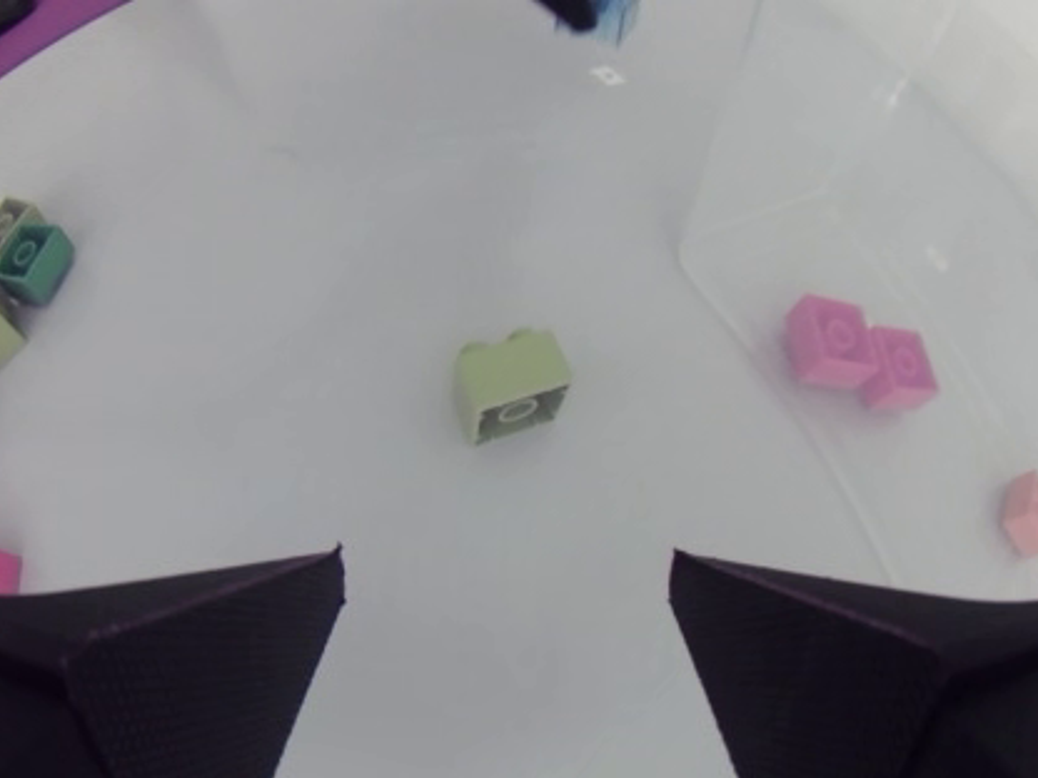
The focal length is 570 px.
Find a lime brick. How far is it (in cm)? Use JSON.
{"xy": [515, 385], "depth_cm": 16.6}
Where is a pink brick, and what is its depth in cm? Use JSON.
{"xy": [859, 352], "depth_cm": 20.5}
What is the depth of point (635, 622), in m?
0.17
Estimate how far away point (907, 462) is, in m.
0.21
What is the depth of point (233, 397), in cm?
18.6
